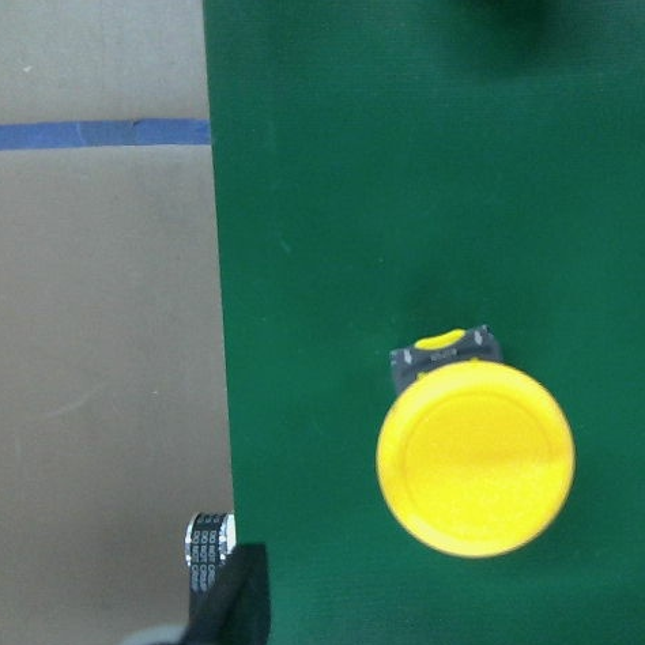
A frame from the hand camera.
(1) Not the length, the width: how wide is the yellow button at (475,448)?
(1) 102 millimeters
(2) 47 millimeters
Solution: 2
